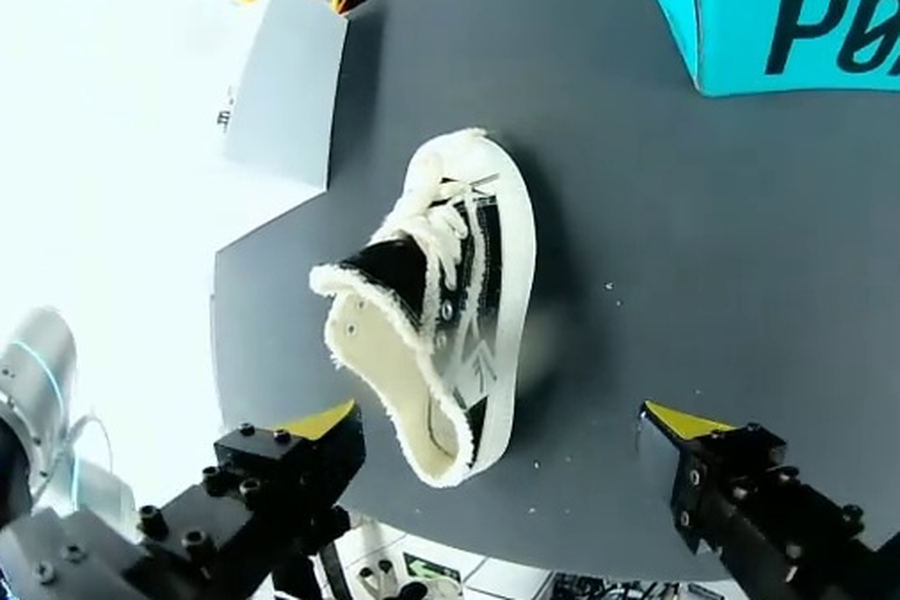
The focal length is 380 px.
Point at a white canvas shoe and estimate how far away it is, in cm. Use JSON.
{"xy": [438, 301], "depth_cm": 19.4}
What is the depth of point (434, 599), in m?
1.145
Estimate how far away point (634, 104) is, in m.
0.245
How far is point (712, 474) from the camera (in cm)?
6.5
